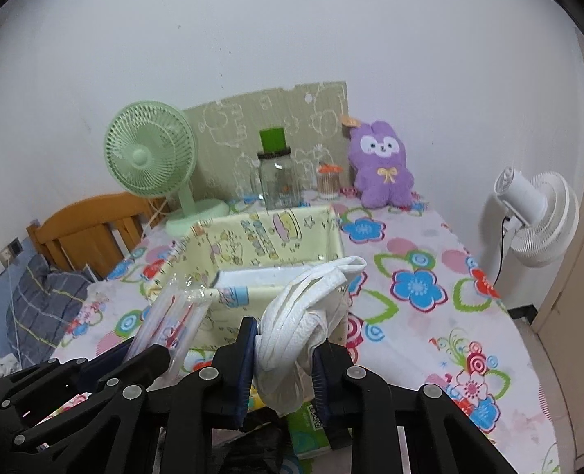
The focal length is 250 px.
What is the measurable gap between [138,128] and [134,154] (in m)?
0.05

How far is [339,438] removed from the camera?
0.14m

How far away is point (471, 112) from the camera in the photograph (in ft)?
1.64

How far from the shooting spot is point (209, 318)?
0.22 m

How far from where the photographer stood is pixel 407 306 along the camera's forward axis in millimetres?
276

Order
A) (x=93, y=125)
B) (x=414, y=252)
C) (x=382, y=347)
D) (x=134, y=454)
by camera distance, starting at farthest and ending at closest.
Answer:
(x=93, y=125) > (x=414, y=252) > (x=382, y=347) > (x=134, y=454)

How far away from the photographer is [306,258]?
1.138 ft

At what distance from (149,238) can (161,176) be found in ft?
0.66

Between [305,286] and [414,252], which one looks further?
[414,252]

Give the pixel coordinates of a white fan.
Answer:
(536,219)

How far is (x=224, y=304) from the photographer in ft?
0.68

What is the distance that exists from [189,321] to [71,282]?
0.98 m

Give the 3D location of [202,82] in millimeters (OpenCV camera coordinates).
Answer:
(-221, -404, 530)

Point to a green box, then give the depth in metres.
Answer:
(309,431), 0.150 metres

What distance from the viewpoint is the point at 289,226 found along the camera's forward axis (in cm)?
32.8

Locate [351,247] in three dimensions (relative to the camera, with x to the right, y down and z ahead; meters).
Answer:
(0.096, 0.016, 0.402)

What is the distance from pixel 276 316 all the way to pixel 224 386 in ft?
0.13

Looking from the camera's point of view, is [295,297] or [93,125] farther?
[93,125]

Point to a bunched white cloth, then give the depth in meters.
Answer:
(307, 304), 0.097 meters

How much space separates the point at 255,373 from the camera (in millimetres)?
96
